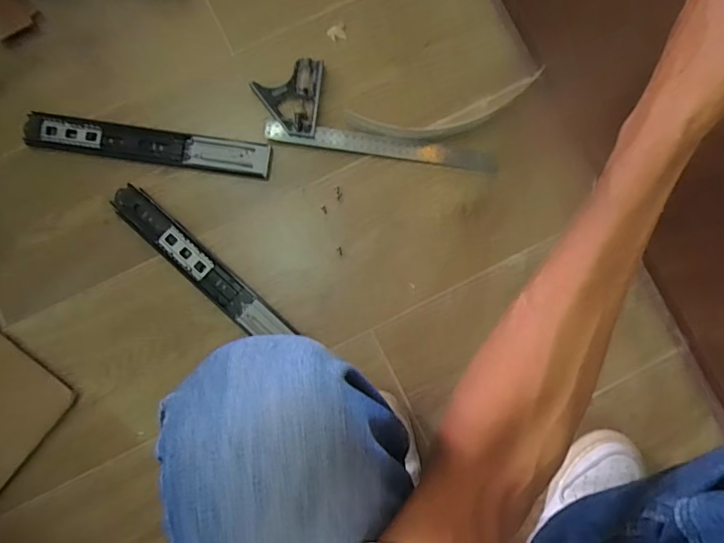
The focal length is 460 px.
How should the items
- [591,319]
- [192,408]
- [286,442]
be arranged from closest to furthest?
[286,442] → [192,408] → [591,319]

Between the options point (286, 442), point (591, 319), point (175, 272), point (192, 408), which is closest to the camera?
point (286, 442)

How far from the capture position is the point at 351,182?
59.8 cm

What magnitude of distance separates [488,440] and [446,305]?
34.4 cm

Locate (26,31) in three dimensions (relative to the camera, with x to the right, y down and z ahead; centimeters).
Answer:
(-45.7, -32.8, 63.0)

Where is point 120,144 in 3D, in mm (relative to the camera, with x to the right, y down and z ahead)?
(-317, -167, 605)

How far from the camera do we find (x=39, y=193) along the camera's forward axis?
23.86 inches

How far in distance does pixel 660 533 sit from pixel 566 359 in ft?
0.401

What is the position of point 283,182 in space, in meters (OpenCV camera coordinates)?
(-0.102, -0.116, 0.598)

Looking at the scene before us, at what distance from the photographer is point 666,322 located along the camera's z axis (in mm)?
579

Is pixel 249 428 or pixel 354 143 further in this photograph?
pixel 354 143

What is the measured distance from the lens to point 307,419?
0.634 feet

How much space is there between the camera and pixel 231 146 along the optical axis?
600 millimetres

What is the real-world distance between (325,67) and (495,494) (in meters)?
0.544

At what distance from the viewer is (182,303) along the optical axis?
57.8 cm

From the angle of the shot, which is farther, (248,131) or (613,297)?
(248,131)

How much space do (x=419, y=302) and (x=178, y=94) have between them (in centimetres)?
42.6

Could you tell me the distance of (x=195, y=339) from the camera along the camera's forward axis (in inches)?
22.74

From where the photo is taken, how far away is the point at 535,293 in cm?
26.7

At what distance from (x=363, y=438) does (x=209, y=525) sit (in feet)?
0.239

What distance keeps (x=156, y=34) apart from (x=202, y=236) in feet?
0.972

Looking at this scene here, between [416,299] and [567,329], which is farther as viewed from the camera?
[416,299]

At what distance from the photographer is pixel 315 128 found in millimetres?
599
